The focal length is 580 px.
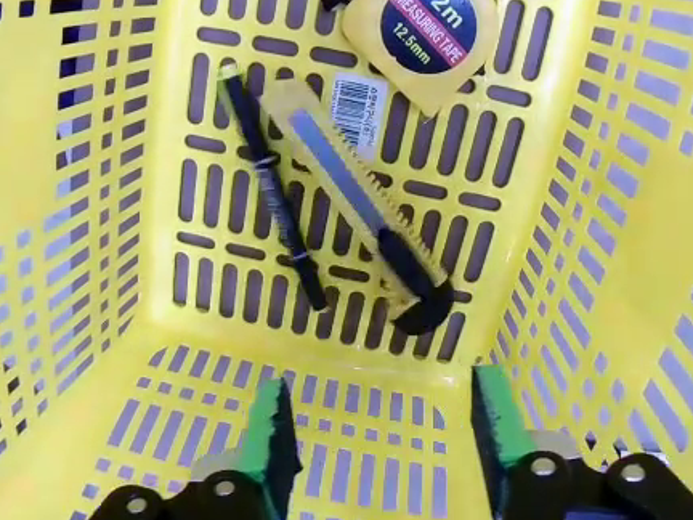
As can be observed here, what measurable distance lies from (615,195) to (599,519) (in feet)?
0.455

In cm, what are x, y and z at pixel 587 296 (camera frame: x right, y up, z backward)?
(9.3, -1.5, -21.0)

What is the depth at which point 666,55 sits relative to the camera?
0.170 m

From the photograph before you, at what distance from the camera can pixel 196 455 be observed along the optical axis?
261mm

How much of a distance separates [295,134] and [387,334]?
12.5cm

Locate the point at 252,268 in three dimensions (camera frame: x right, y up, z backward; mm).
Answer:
(-50, -5, -307)

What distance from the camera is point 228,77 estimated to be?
9.99 inches

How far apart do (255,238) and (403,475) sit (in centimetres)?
14.2

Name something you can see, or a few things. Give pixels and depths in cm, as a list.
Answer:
- tape measure (417,26): 22.3 cm
- utility knife (361,203): 26.4 cm
- pen (268,183): 27.0 cm

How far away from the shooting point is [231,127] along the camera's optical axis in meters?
0.273

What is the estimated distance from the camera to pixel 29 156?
18.1 centimetres

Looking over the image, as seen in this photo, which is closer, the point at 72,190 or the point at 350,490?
the point at 72,190

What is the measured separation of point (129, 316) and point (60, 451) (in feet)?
0.284

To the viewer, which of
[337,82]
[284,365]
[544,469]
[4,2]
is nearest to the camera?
[544,469]

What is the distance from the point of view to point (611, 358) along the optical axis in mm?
187

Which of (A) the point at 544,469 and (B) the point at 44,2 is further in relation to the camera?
(B) the point at 44,2

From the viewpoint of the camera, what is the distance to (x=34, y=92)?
6.81 inches

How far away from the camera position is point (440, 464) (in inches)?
11.02
